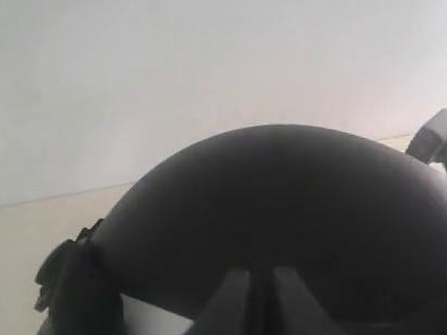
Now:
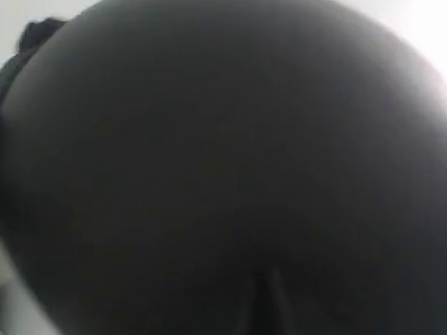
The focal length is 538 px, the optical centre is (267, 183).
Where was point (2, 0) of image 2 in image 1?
[74, 121]
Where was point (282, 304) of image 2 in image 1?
on the gripper
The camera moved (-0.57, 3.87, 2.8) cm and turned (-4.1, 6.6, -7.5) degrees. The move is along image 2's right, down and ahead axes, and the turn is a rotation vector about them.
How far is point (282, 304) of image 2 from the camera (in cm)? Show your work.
Match in image 1: it moves with the camera, so can't triangulate
Estimated depth ≈ 9.4 cm
